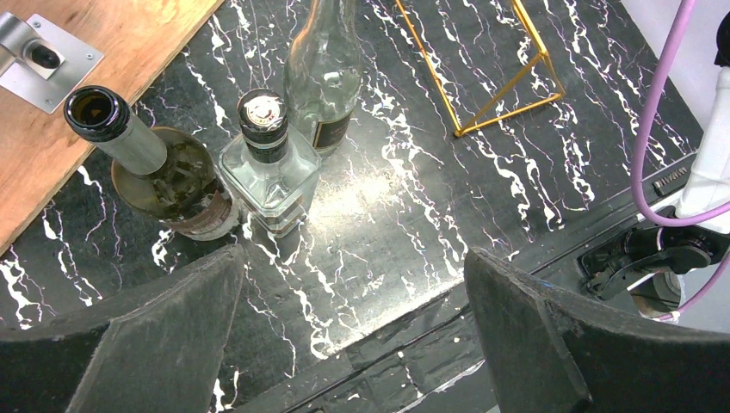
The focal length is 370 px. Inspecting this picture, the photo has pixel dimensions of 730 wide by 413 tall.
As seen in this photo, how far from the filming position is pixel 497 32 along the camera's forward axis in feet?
1.959

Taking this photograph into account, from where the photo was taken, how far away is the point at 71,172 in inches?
17.50

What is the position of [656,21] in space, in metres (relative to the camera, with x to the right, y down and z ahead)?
(0.524, -0.333, 0.646)

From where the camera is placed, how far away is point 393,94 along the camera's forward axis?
1.782ft

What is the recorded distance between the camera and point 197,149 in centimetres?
28.9

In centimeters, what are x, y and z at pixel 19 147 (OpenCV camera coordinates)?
(-39.9, -7.4, 43.2)

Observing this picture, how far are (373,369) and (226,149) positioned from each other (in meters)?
0.326

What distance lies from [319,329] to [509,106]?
432 millimetres

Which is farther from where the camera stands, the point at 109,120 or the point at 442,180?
the point at 442,180

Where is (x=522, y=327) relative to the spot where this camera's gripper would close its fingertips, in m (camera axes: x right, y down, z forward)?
(0.047, 0.014, -0.049)

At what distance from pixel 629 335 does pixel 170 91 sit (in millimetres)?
548

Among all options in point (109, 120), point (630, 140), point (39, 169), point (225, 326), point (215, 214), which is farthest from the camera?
point (630, 140)

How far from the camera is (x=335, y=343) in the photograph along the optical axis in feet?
1.511

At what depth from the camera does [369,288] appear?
1.578ft

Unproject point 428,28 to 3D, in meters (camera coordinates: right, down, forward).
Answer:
(0.109, -0.282, 0.576)

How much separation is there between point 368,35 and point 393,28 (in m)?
0.044

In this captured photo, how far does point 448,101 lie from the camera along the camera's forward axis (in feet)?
1.816

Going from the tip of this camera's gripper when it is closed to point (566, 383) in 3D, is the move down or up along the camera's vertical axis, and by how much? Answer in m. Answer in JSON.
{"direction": "down", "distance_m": 0.020}

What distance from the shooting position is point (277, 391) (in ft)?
1.446

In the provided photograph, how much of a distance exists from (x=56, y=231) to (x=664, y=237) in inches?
29.59

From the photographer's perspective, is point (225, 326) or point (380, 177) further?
point (380, 177)

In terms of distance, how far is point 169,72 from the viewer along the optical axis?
1.620 feet

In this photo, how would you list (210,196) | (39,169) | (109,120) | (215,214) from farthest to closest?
(39,169)
(215,214)
(210,196)
(109,120)

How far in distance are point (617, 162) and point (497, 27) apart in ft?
0.953

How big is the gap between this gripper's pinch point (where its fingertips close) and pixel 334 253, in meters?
0.336

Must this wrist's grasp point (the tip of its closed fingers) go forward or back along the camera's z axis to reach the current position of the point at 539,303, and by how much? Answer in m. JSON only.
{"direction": "back", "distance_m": 0.058}

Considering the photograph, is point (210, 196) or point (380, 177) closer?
point (210, 196)
